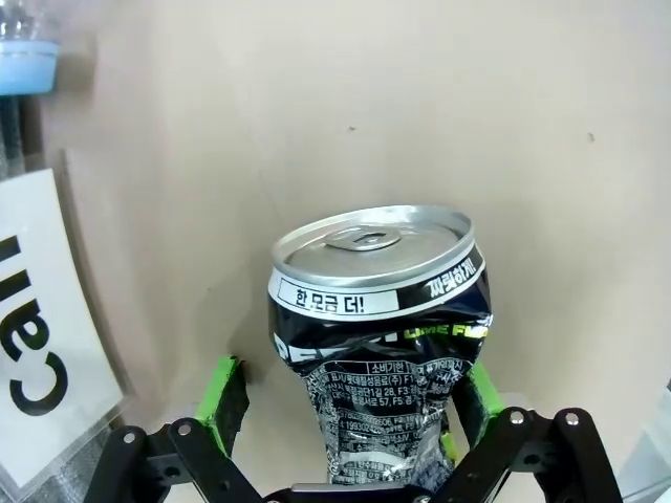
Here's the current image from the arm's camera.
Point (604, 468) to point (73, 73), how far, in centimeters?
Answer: Close to 20.9 centimeters.
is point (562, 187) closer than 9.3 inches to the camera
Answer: Yes
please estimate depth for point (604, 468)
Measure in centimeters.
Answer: About 6.4 centimeters.
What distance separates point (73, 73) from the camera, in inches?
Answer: 4.3 inches or so.
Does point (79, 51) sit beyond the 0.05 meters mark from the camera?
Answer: Yes
